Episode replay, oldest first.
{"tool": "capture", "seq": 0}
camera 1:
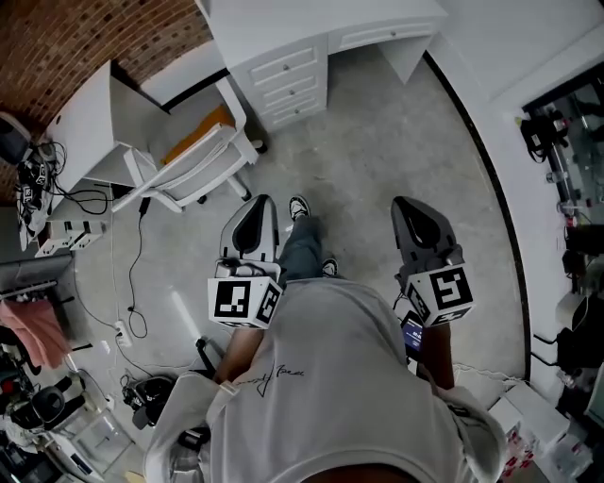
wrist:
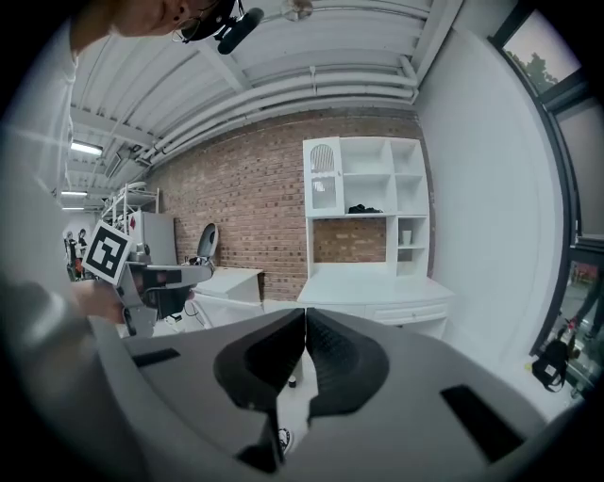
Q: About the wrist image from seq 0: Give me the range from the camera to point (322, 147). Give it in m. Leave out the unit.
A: 1.05
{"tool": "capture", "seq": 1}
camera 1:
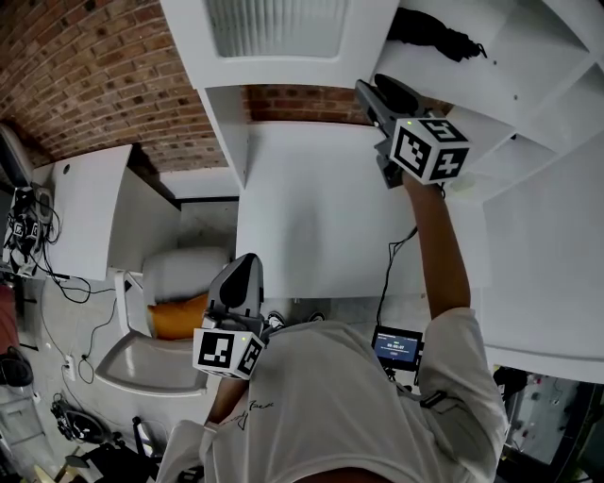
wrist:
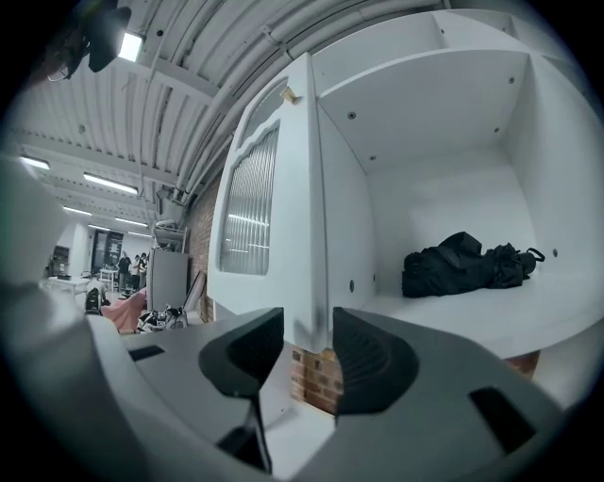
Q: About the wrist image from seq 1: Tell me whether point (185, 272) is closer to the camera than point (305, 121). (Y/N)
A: N
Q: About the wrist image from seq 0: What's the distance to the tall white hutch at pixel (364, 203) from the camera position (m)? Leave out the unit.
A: 1.25
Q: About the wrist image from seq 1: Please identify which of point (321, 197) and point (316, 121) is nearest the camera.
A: point (321, 197)
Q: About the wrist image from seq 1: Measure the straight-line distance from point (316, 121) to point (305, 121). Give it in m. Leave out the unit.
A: 0.02
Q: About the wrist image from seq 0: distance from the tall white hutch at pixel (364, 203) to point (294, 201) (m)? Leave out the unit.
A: 0.68
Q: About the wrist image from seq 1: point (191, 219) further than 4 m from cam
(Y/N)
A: N
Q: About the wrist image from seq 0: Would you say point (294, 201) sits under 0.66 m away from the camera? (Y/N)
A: N
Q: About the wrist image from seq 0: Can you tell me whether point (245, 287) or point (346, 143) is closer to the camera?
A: point (346, 143)
